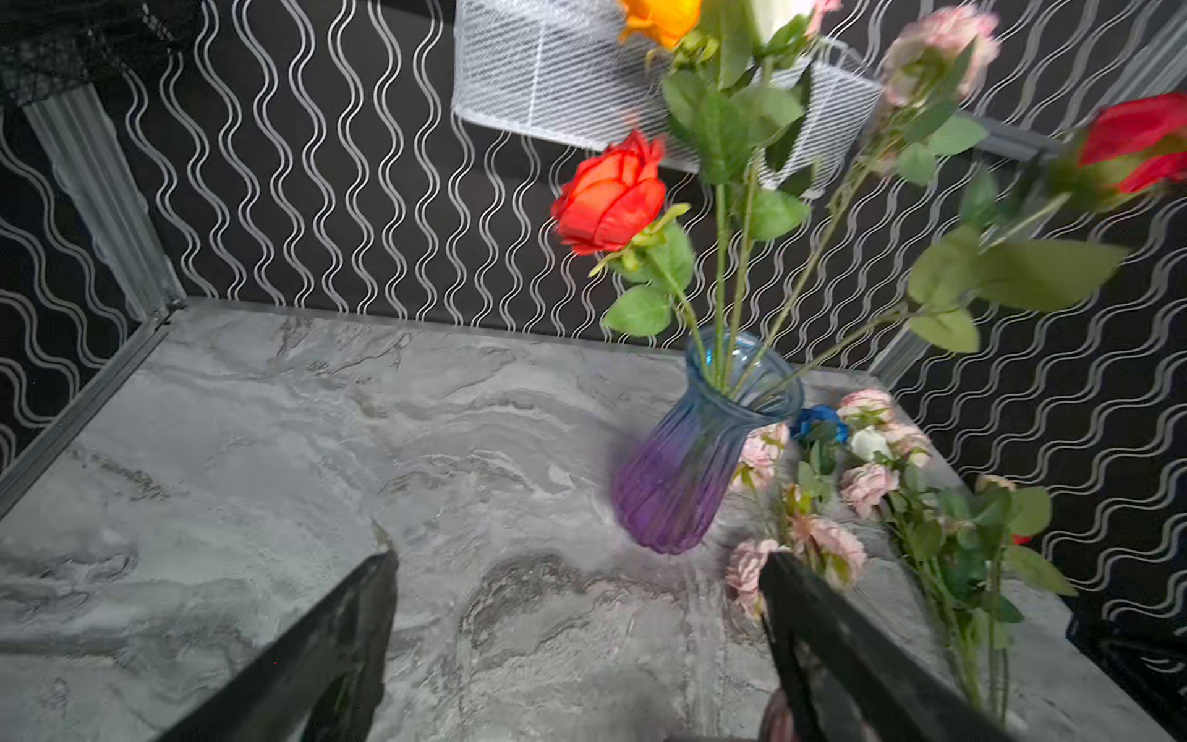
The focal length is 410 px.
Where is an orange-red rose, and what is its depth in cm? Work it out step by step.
Pixel: (612, 199)
Edge pixels: (562, 241), (663, 150)
Size in pixels = sqrt((663 - 562)^2 + (241 - 150)^2) = 136 px
Real size: about 8.1 cm
Depth = focal length * real size / size in pixels = 410 * 8.1 / 136 = 24.4 cm
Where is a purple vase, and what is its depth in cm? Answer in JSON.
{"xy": [677, 472], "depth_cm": 38.5}
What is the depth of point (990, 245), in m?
0.245
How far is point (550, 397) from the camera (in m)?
0.577
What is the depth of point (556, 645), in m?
0.363
